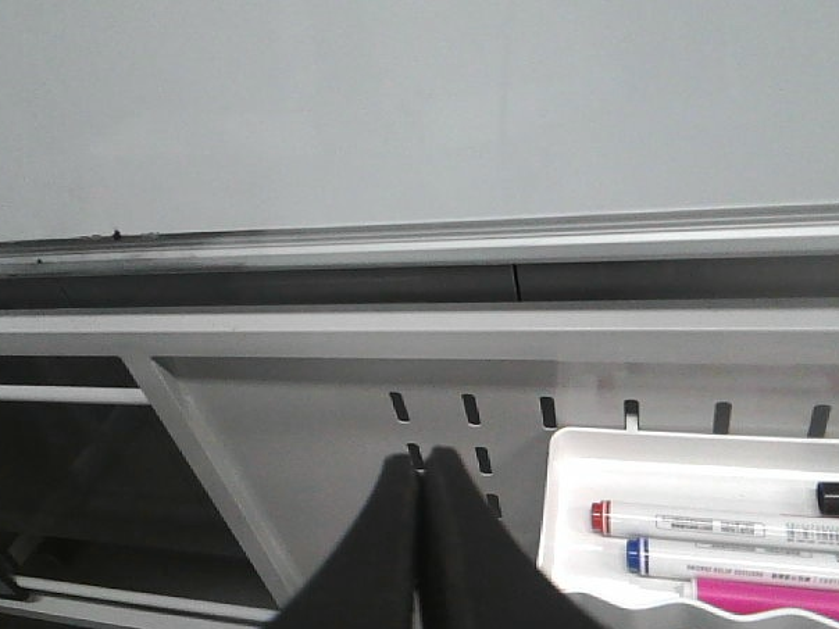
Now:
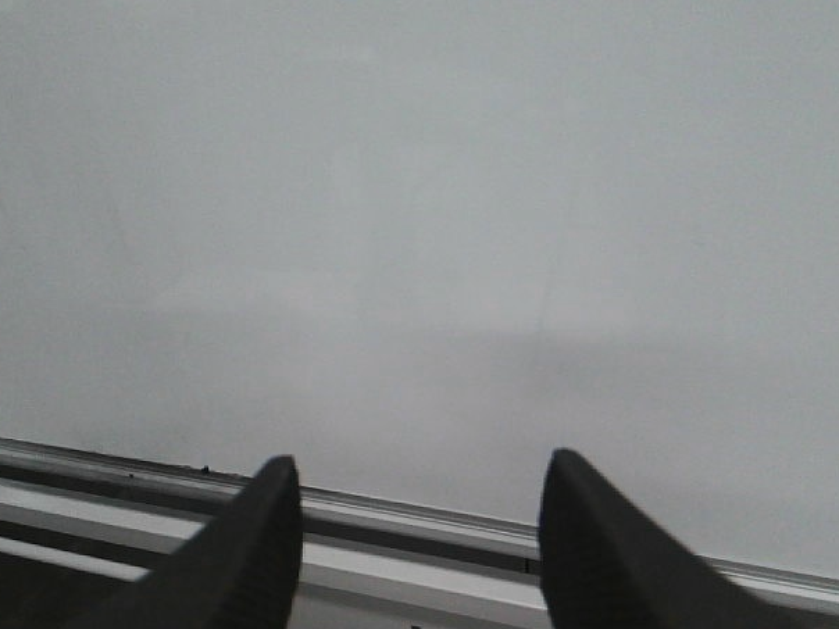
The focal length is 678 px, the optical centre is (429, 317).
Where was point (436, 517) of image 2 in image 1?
[389, 236]
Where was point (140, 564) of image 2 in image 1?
[90, 382]
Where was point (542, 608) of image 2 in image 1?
[527, 329]
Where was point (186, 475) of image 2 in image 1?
[98, 247]
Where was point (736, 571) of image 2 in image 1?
[753, 222]
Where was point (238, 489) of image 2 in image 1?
[158, 251]
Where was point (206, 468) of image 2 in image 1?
[116, 233]
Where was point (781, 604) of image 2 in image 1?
[811, 256]
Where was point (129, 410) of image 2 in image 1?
[10, 170]
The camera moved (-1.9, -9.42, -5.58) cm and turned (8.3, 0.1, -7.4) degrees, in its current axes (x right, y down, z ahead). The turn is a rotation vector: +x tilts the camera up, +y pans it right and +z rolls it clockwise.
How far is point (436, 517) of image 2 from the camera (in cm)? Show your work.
Same point in image 1: (389, 236)
Lens distortion: small
With the camera's turn undone = (389, 236) rotated by (-8.3, -0.1, 7.4) degrees = (392, 330)
Disparity in y = 330 - 517 = -187 px
Pixels from centre = 330 - 317 = 13 px
Depth = (focal length × move down - pixels from centre × move ahead) / disparity = (678 × (-9.42) - 13 × (-5.58)) / (-187) = (-6386.76 - (-72.54)) / (-187) = -6314.22 / (-187) = 33.8 cm
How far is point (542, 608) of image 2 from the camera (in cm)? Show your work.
Same point in image 1: (527, 329)
Lens distortion: small
With the camera's turn undone = (527, 329) rotated by (-8.3, -0.1, 7.4) degrees = (518, 441)
Disparity in y = 441 - 608 = -167 px
Pixels from centre = 441 - 317 = 124 px
Depth = (focal length × move down - pixels from centre × move ahead) / disparity = (678 × (-9.42) - 124 × (-5.58)) / (-167) = (-6386.76 - (-691.92)) / (-167) = -5694.84 / (-167) = 34.1 cm
